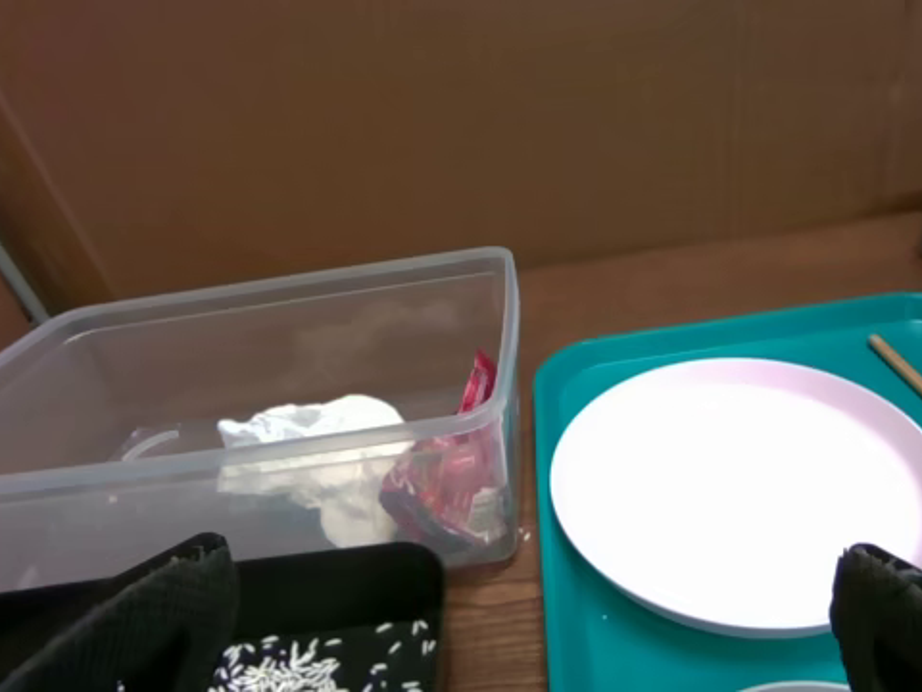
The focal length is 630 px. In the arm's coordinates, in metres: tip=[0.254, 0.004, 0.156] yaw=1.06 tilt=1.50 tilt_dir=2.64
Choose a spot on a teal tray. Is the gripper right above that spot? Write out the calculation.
Teal tray: at (619, 650)
Spot straight below the gripper: below the picture
Error right in the picture: about 0.013 m
Error up in the picture: about 0.094 m
Picture right, in the arm's axes = (cos(yaw), sin(yaw)) = (cos(1.06), sin(1.06)) = (0.489, 0.872)
Picture up, in the arm's axes = (-sin(yaw), cos(yaw)) = (-0.872, 0.489)
Move = error right * picture right + error up * picture up = 0.013 * (0.489, 0.872) + 0.094 * (-0.872, 0.489) = (-0.076, 0.057) m
Goal = tip + move = (0.254, 0.004) + (-0.076, 0.057) = (0.178, 0.061) m
Distance to move = sqrt((-0.076)^2 + 0.057^2) = 0.095 m
Lined up (within 0.02 m)? 0.095 >= 0.02, so no
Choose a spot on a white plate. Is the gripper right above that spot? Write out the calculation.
White plate: at (742, 464)
Spot straight below the gripper: below the picture
Error right in the picture: about 0.089 m
Error up in the picture: about 0.191 m
Picture right, in the arm's axes = (cos(yaw), sin(yaw)) = (cos(1.06), sin(1.06)) = (0.489, 0.872)
Picture up, in the arm's axes = (-sin(yaw), cos(yaw)) = (-0.872, 0.489)
Move = error right * picture right + error up * picture up = 0.089 * (0.489, 0.872) + 0.191 * (-0.872, 0.489) = (-0.123, 0.171) m
Goal = tip + move = (0.254, 0.004) + (-0.123, 0.171) = (0.131, 0.175) m
Distance to move = sqrt((-0.123)^2 + 0.171^2) = 0.211 m
Lined up (within 0.02 m)? 0.211 >= 0.02, so no
